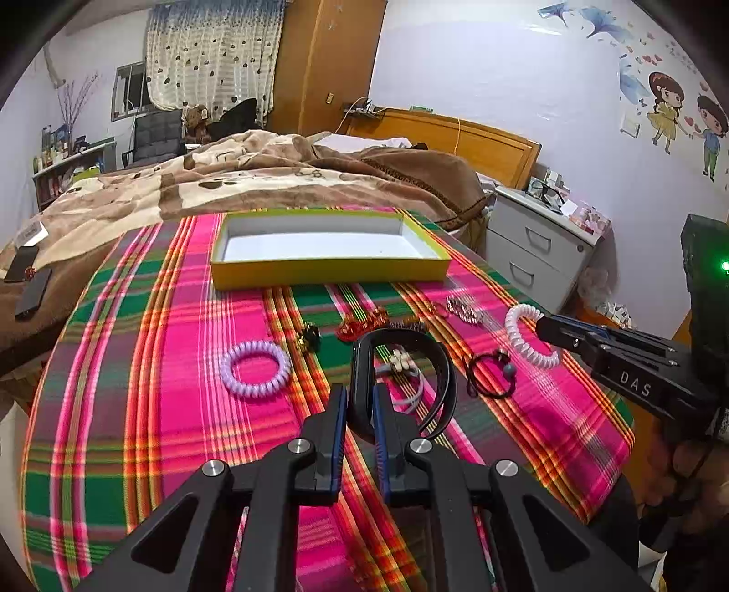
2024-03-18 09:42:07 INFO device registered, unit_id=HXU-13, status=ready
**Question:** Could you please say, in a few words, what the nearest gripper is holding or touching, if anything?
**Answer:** A glossy black band-like loop.

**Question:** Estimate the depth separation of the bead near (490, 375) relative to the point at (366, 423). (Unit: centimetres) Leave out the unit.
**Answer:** 12.4

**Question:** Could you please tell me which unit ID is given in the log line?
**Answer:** The unit ID in the log line is HXU-13.

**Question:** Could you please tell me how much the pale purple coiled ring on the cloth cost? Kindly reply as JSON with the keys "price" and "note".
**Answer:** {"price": null, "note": "The price can't be told from the photo."}

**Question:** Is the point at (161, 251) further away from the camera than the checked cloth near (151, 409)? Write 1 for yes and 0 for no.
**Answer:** 1

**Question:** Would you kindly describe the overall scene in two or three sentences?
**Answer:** This is a bedroom with a bed covered by a brown and beige blanket, a drawer cabinet beside it and cartoon figures on the wall. In front of the bed is a surface covered with a bright plaid cloth, on which an open box and several small ring-shaped accessories are laid out. Black robotic gripper parts reach into view from the bottom and the right.

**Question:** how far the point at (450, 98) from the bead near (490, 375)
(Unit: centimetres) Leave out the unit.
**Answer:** 174.3

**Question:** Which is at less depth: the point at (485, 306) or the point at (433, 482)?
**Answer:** point at (433, 482)

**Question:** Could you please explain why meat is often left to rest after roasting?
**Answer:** Resting lets the juices settle back into the meat, so fewer of them run out when it is carved.

